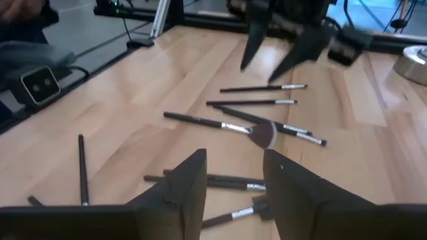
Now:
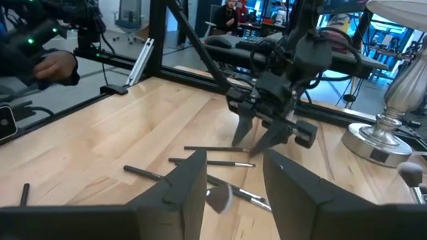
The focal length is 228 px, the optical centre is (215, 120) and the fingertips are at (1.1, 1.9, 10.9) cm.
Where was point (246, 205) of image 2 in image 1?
[292, 139]
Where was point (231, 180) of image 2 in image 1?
[274, 117]
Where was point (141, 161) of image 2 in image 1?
[179, 107]
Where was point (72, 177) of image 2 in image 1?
[118, 127]
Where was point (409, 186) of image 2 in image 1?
out of view
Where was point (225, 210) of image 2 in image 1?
[270, 145]
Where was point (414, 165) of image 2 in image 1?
out of view
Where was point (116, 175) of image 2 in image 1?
[158, 121]
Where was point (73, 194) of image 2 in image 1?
[121, 141]
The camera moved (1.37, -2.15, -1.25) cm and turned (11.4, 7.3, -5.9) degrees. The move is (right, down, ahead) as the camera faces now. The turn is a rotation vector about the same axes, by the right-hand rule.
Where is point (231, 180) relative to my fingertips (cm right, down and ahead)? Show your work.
Same point in image 1: (274, 117)
Lens distortion: small
With the camera's turn undone = (274, 117) rotated by (-11.4, -7.3, 5.9) degrees = (242, 167)
Parallax in y = 167 - 180 = -13 px
Pixels from centre = 167 - 120 = 47 px
Depth = (focal length × move down - pixels from centre × move ahead) / parallax = (228 × (-2.15) - 47 × (-1.25)) / (-13) = (-490.2 - (-58.75)) / (-13) = -431.45 / (-13) = 33.2 cm
Right of the camera = (x - centre x) × depth / focal length = (231 - 215) × 33.2 / 228 = 2.3 cm
Down from the camera = (y - centre y) × depth / focal length = (180 - 120) × 33.2 / 228 = 8.7 cm
From the fingertips = (right, down, depth) - fingertips = (2.3, 8.7, 33.2) - (1.1, 1.9, 10.9) = (1.2, 6.8, 22.3) cm
Is that point where the fingertips would close? no
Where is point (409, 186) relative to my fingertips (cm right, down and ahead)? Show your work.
Same point in image 1: out of view, so can't triangulate
Depth ≈ 24.7 cm
Right of the camera ≈ 21.3 cm
Down from the camera ≈ 7.2 cm
From the fingertips = (right, down, depth) - fingertips = (21.3, 7.2, 24.7) - (1.1, 1.9, 10.9) = (20.2, 5.3, 13.8) cm
Is that point where the fingertips would close? no
